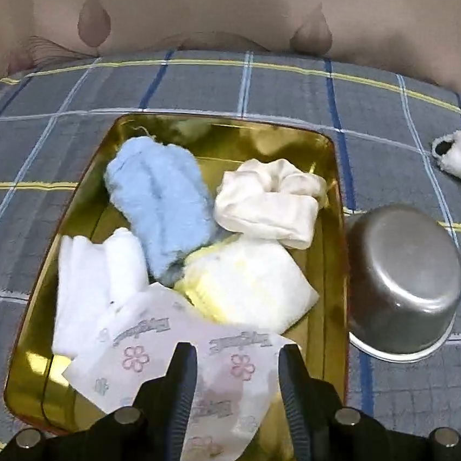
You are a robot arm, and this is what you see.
distance from camera to the cream scrunchie? Use meters. Answer in a sentence.
The depth is 0.205 m.
I need the actual distance from the flowered packet @ (225, 372) to the blue towel @ (157, 206), not the on-screen one. Use meters. Answer in a sentence.
My estimate is 0.123 m.
I need to know which of the flowered packet and the gold tray is farther from the camera. Tell me briefly.
The gold tray, I'd say.
How wide do my fingers need to spread to hold the blue towel? Use meters. Tell me briefly.
About 0.061 m.
How far back from the lens is the upturned steel bowl? Use meters. Answer in a sentence.
The upturned steel bowl sits about 0.195 m away.
